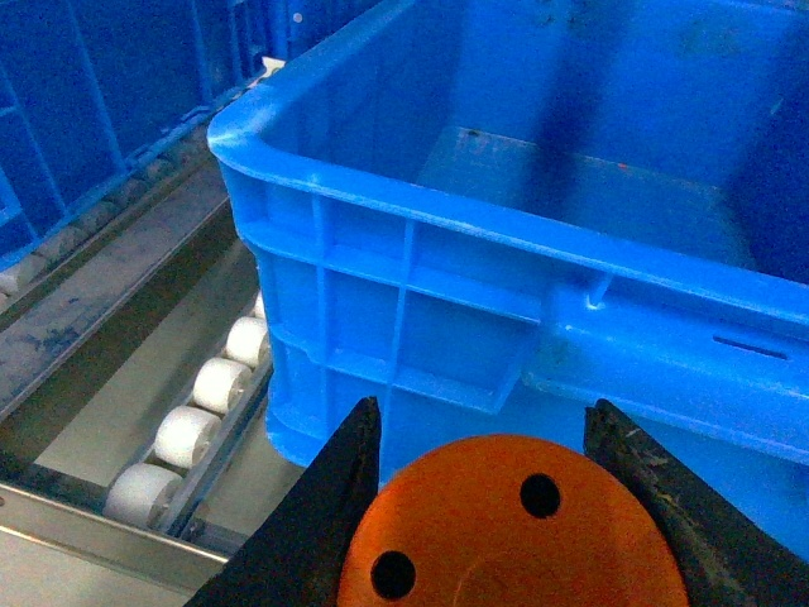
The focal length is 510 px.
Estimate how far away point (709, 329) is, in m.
0.130
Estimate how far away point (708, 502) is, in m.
0.069
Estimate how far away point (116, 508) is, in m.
0.237
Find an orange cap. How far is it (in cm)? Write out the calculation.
Pixel: (512, 538)
Endpoints: (360, 521), (654, 521)
Apparent span = 654 - 360 = 294 px
Real span: about 4.1 cm
Depth = focal length * real span / apparent span = 510 * 4.1 / 294 = 7.1 cm
